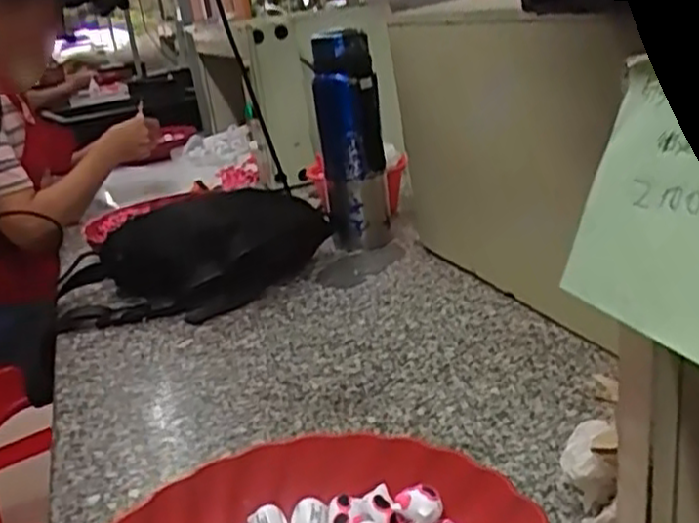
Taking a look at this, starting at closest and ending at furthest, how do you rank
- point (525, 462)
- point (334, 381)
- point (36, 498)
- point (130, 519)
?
1. point (130, 519)
2. point (525, 462)
3. point (334, 381)
4. point (36, 498)

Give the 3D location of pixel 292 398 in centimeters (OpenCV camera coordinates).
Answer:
(-4.8, 11.6, 61.9)

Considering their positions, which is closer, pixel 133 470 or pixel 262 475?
pixel 262 475

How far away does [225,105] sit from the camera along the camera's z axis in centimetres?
208.8

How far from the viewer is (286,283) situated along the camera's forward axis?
2.905 feet

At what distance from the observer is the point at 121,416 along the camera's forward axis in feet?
2.08

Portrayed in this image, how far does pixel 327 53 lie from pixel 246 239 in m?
0.23

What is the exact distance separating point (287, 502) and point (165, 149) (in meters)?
1.38

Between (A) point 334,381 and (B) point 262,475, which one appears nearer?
(B) point 262,475

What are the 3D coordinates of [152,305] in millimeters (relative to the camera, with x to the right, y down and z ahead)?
(-232, 52, 863)

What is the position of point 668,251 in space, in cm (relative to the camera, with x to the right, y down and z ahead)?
(8.6, -0.3, 19.8)

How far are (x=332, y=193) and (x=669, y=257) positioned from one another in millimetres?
775

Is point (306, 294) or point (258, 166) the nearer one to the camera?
point (306, 294)

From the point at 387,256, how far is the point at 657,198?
71.1cm

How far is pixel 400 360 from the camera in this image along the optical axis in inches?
25.83

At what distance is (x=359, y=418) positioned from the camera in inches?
22.80

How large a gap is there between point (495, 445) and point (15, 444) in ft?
5.57

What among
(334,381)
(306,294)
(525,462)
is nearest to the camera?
(525,462)

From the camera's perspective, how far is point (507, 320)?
0.70 m

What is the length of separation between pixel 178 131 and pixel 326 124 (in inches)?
35.78

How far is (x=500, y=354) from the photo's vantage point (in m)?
0.64

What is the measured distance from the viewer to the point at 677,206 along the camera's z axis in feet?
0.66

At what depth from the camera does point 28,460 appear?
6.193 ft
